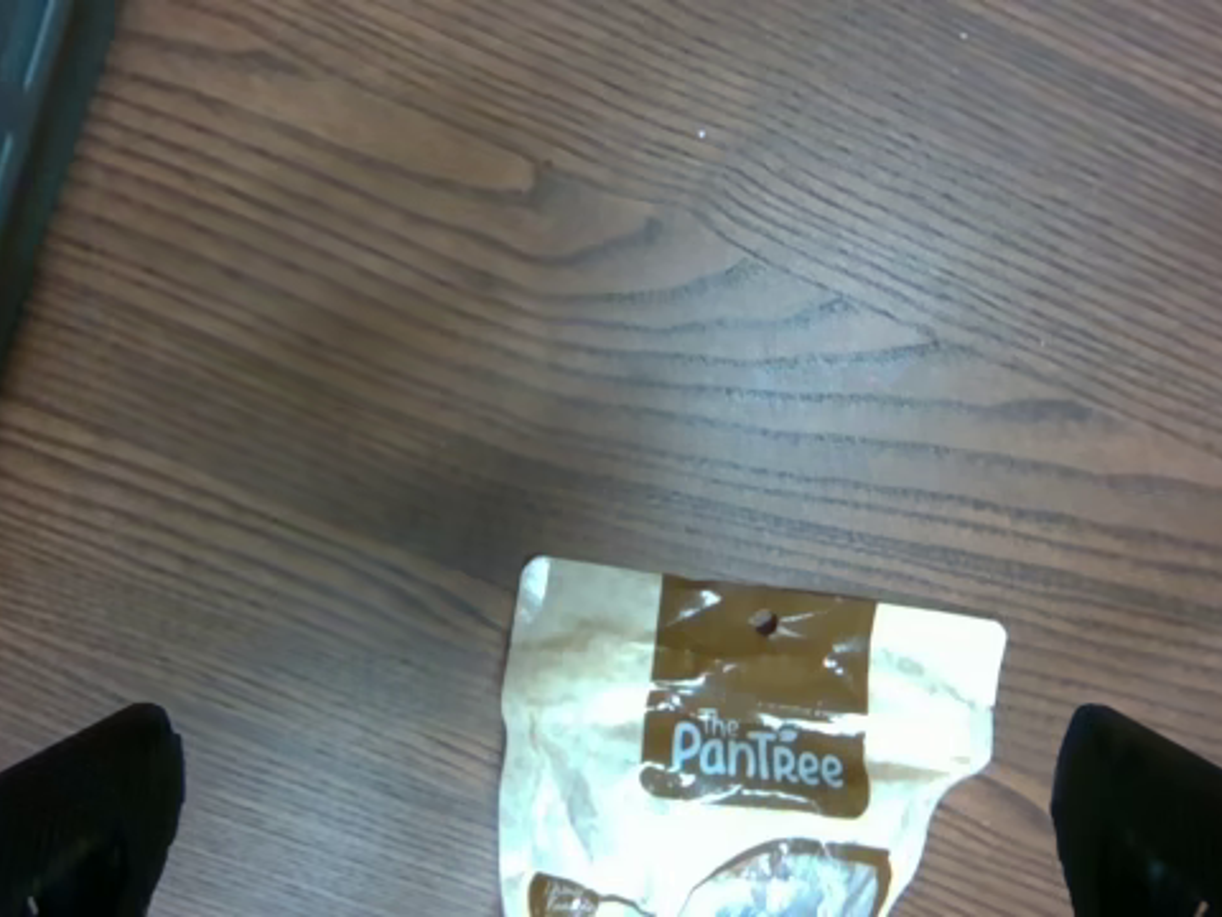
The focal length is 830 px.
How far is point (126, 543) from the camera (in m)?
0.251
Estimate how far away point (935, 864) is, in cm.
28.0
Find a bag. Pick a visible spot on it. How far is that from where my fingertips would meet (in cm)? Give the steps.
Where the fingertips would meet: pixel (596, 754), depth ~ 9.5 cm
Bag: pixel (752, 724), depth ~ 27.0 cm
Ahead = object depth - fingertip depth = 27.0 - 9.5 = 17.5 cm
Right of the fingertips ~ 4.9 cm
Down from the fingertips ~ 5.2 cm
Straight-line distance = sqrt(ahead**2 + right**2 + down**2) = sqrt(17.5**2 + 4.9**2 + 5.2**2) = 18.9 cm
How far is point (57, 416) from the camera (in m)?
0.244
